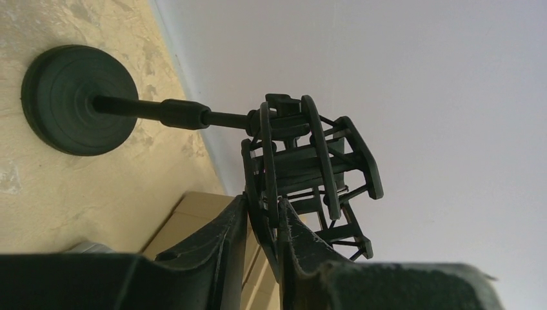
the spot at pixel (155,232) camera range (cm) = 42.5
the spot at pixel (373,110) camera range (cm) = 41.1
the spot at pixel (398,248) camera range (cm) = 66.7
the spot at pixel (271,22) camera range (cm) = 35.9
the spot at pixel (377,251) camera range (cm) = 70.6
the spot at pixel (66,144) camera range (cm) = 26.1
